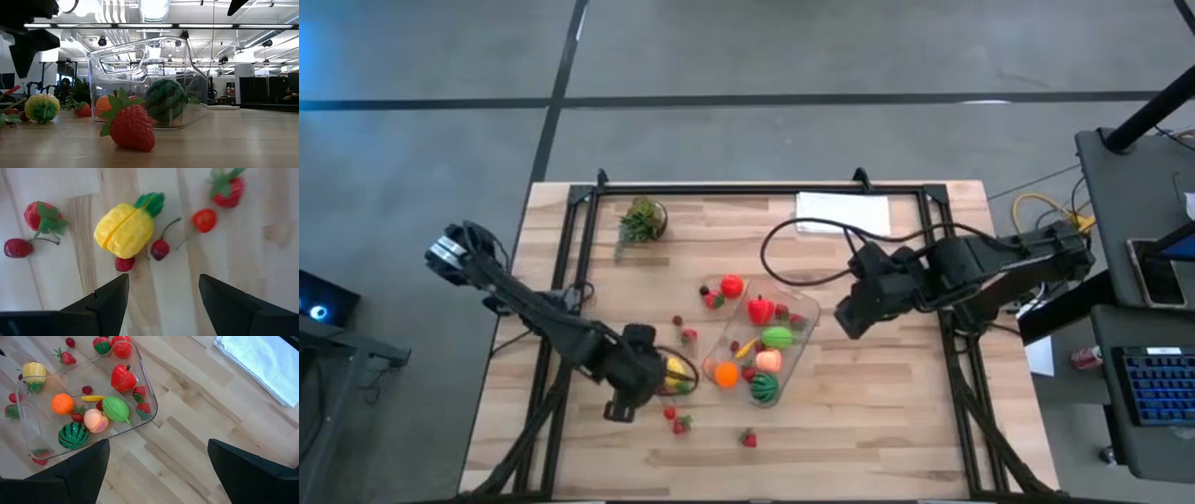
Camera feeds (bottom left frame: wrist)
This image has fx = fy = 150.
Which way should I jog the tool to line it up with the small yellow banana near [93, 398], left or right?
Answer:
left
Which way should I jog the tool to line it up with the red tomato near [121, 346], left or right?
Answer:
left
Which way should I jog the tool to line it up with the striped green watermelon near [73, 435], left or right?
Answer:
left
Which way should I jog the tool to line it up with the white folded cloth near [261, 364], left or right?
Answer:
right
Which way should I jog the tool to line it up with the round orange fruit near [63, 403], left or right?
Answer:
left
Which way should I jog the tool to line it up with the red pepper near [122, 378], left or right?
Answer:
left
